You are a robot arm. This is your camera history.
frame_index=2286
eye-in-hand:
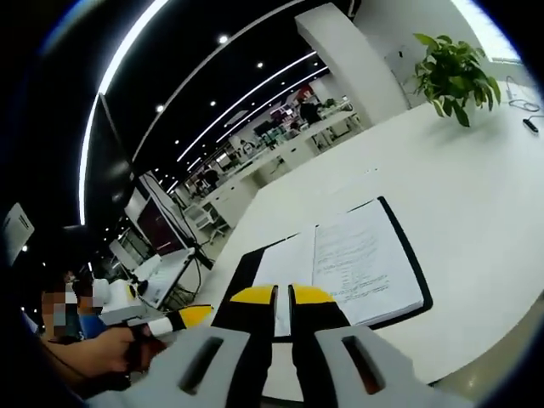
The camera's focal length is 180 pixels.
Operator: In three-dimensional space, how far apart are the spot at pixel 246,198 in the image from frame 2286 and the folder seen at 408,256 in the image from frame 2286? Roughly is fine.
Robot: 9 ft
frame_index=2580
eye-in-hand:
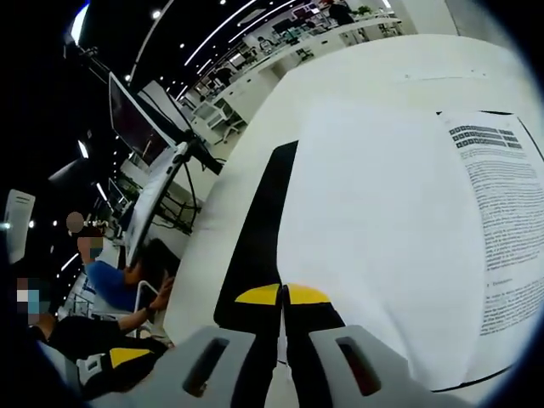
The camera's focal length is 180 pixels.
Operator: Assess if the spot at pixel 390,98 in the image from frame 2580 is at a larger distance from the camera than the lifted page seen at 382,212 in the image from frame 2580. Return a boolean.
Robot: True
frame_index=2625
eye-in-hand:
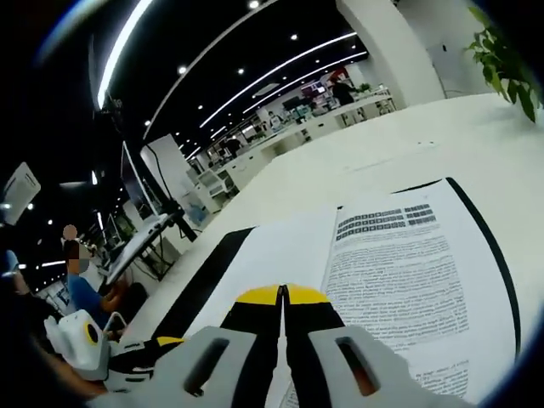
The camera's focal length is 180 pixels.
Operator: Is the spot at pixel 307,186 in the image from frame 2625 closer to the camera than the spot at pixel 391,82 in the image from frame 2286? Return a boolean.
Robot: True
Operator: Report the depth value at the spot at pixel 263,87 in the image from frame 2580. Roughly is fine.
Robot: 7 ft
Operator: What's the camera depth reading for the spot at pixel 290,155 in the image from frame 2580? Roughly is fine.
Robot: 1 ft
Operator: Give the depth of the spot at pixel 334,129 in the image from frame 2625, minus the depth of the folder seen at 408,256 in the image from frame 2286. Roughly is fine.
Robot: 6 ft
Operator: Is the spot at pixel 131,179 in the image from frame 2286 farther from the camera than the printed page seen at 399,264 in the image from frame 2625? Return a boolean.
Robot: True
